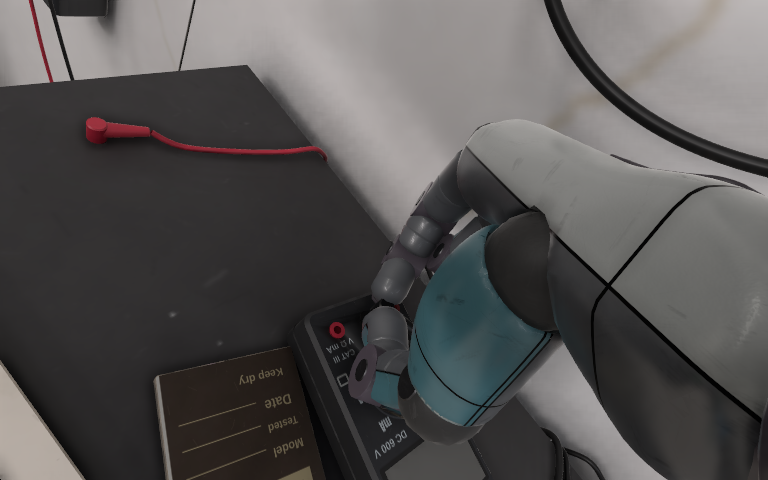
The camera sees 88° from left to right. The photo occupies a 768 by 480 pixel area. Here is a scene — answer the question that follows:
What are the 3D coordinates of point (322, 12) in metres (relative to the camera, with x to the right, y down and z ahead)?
(-0.042, -0.154, 0.269)

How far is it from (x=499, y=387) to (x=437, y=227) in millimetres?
108

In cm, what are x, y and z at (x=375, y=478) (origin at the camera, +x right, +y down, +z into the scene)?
(-0.4, 10.4, 17.4)

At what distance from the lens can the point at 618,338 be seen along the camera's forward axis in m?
0.069

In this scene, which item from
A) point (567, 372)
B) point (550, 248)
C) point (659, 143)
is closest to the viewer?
point (550, 248)

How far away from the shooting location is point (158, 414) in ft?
0.538

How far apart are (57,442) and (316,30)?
26.6 cm

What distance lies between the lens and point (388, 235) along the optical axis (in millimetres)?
315

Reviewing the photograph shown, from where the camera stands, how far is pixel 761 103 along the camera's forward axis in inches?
6.46

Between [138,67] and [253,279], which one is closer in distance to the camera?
[253,279]

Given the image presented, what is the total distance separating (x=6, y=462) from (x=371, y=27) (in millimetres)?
268

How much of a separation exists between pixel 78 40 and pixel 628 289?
64.1cm

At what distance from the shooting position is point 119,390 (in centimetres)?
16.3

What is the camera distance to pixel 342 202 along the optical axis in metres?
0.287

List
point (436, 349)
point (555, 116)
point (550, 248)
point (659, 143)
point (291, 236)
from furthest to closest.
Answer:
point (291, 236)
point (555, 116)
point (659, 143)
point (436, 349)
point (550, 248)

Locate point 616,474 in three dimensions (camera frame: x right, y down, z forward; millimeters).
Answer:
(163, 164, 278)

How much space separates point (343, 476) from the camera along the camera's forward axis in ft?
0.634

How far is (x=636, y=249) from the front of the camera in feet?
0.237

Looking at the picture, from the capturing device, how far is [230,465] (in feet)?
0.547

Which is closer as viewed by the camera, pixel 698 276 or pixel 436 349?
pixel 698 276

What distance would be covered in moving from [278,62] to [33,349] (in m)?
0.244

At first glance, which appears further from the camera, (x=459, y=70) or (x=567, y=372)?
(x=567, y=372)

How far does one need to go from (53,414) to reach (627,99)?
0.252 meters
